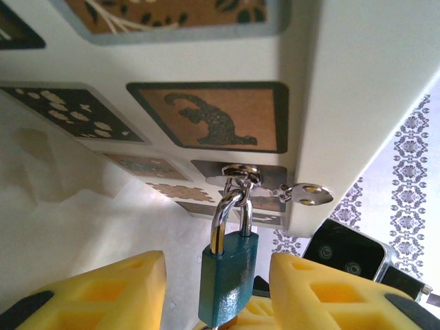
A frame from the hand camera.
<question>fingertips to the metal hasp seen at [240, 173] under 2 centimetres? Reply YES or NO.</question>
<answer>NO.</answer>
